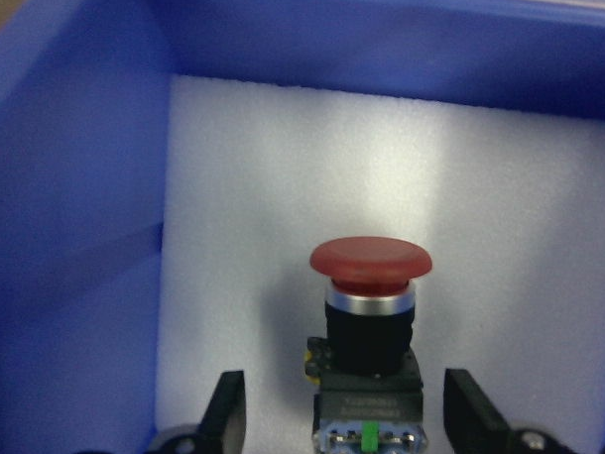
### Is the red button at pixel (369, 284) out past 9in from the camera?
No

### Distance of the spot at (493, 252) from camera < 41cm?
Yes

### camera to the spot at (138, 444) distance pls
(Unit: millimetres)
Roughly 173mm

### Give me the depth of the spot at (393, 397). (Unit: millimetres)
Roughly 138mm

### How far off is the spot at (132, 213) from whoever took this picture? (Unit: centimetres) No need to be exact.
Roughly 15cm

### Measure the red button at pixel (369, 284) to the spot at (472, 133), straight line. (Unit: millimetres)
Roughly 71mm

